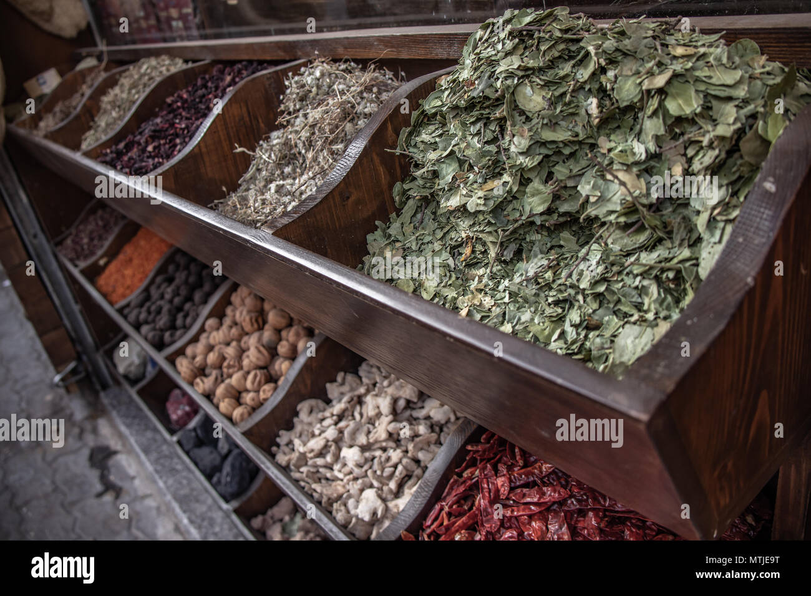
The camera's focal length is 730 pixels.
Who is nearer to the camera, the wooden compartment bin near <63, 95> or the pile of dried red chili pepper near <542, 502>? Answer: The pile of dried red chili pepper
Now determine: the curved wooden partition near <356, 184> or the orange dried spice, which is farther from the camera? Answer: The orange dried spice
